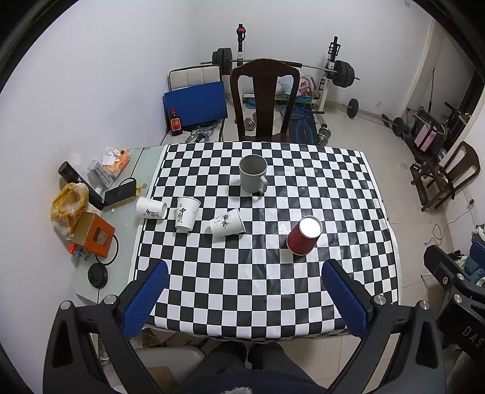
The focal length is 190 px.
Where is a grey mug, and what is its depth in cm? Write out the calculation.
Position in the image: (253, 166)
Edge pixels: (253, 154), (253, 192)
Apparent size = 192 - 154 = 38 px
Real size ~ 12.8 cm
Distance from the camera = focal length * real size / apparent size = 190 * 12.8 / 38 = 64.0 cm
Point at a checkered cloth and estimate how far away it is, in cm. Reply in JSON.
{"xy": [243, 286], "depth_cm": 49.2}
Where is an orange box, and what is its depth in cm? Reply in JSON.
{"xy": [93, 233], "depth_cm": 46.0}
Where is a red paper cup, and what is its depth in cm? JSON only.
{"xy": [302, 238], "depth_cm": 46.2}
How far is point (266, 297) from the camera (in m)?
0.47
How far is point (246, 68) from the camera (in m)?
0.90
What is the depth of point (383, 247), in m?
0.52
